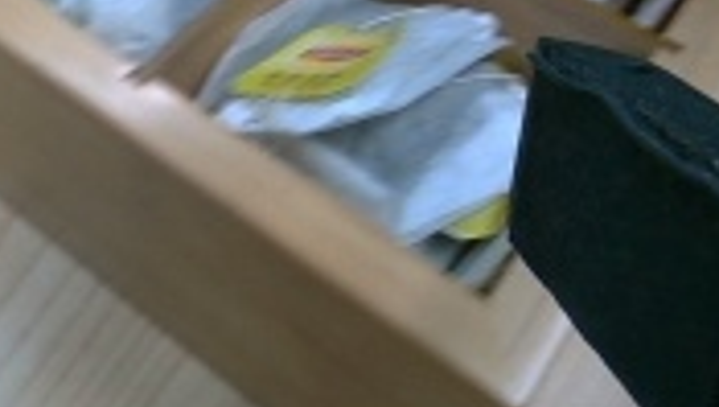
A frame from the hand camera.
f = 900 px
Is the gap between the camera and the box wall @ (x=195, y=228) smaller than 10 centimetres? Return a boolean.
false
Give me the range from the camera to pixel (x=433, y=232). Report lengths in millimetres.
That's 170 millimetres.
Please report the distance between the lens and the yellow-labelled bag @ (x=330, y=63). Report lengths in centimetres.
About 16.9 centimetres.
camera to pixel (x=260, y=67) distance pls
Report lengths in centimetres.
Roughly 17.4 centimetres from the viewpoint.
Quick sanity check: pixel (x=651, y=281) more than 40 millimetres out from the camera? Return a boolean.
true
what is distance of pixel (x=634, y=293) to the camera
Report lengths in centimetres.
It's roughly 9.3 centimetres from the lens.
